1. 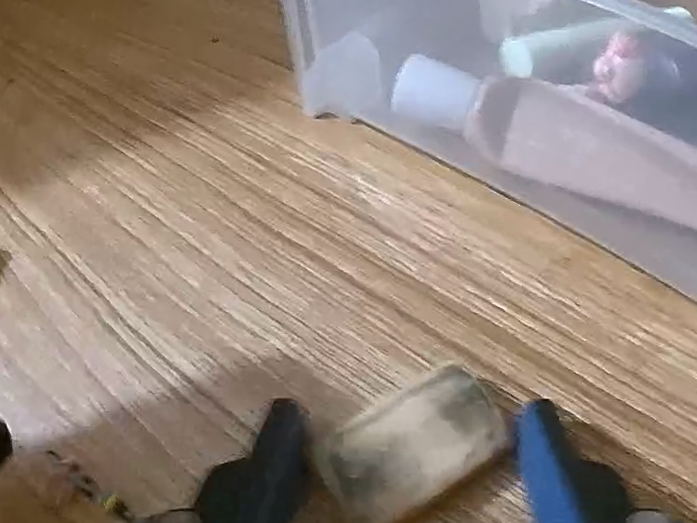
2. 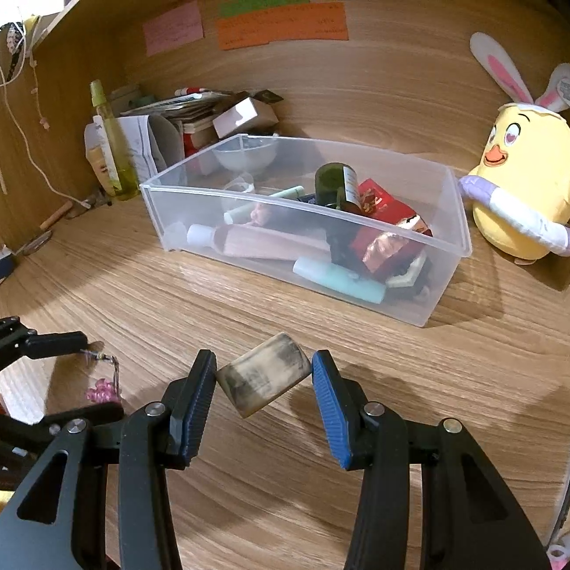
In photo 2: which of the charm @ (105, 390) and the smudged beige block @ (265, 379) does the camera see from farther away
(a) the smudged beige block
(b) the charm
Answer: b
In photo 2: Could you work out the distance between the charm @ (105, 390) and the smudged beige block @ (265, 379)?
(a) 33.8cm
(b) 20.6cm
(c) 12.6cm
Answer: c
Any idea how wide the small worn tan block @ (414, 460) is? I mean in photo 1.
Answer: 2.4cm.
